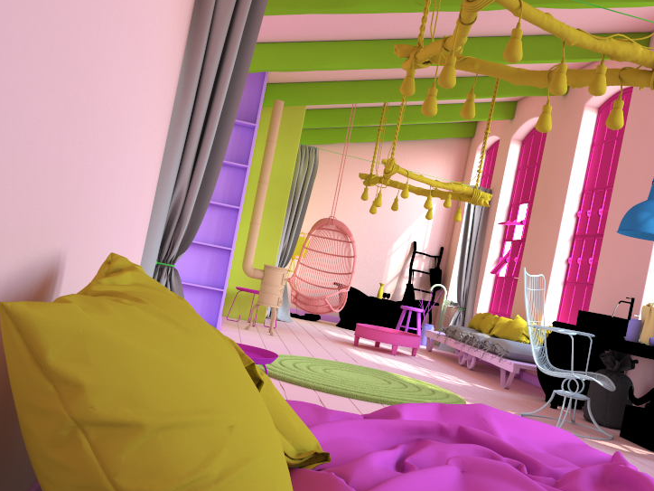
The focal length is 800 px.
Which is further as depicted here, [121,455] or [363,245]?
[363,245]

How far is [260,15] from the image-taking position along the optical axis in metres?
4.52

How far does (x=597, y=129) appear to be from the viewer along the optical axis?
33.3 ft

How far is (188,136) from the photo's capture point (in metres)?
4.43

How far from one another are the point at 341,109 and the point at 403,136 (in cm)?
249

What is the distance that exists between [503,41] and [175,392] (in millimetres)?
7935

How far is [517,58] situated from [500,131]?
9383 mm

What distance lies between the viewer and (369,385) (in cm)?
643

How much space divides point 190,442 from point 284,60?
7.32 m

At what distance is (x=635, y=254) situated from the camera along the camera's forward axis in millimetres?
8106

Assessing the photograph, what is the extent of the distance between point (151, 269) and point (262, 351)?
82 cm

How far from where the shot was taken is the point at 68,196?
2.07 meters

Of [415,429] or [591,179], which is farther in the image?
[591,179]

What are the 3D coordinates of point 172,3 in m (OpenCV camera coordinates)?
(-0.66, -1.04, 3.51)

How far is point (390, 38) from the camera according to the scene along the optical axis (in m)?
8.39

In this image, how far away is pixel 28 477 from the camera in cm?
223

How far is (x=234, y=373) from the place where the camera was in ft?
5.07

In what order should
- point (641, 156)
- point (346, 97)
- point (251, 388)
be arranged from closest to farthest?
1. point (251, 388)
2. point (641, 156)
3. point (346, 97)

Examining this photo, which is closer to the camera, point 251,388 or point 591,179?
point 251,388

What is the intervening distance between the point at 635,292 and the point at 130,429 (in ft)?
24.7

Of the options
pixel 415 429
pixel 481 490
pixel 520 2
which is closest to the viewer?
pixel 481 490

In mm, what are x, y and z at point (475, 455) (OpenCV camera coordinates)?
(469, 662, 2490)

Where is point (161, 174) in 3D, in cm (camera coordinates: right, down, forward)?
(-89, -38, 433)
